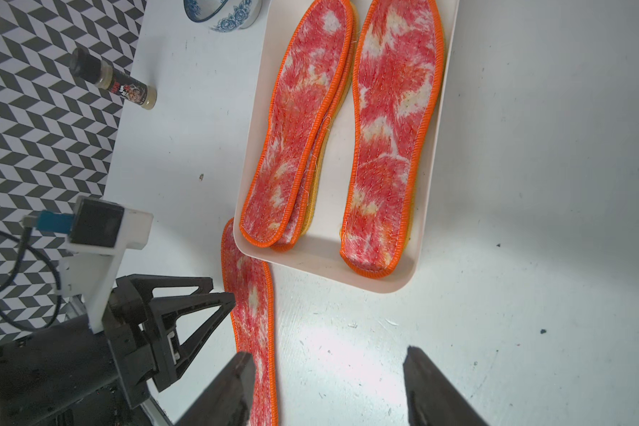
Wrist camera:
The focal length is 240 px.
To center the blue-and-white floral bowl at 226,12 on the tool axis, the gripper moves 0.105m left and 0.168m up.
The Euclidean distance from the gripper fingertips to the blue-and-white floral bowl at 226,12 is 0.362m.
